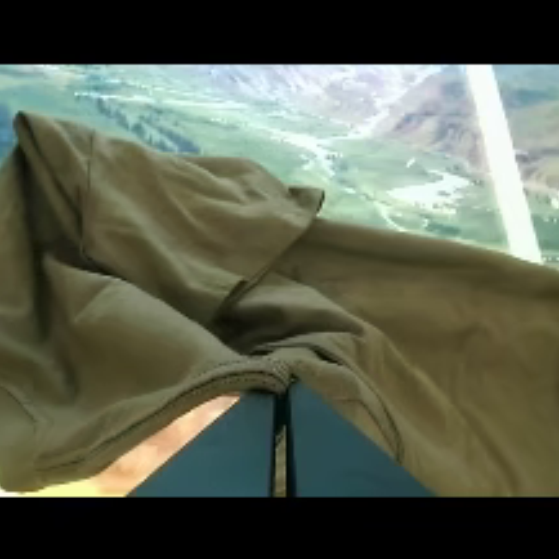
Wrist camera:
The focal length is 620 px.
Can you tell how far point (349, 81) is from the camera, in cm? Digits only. 62.9
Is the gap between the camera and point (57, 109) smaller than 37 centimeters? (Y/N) N
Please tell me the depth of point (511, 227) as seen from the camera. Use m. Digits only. 0.612
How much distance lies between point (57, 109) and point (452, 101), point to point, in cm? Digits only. 39.9
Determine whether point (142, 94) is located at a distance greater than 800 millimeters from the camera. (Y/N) N
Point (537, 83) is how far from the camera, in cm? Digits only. 71.4
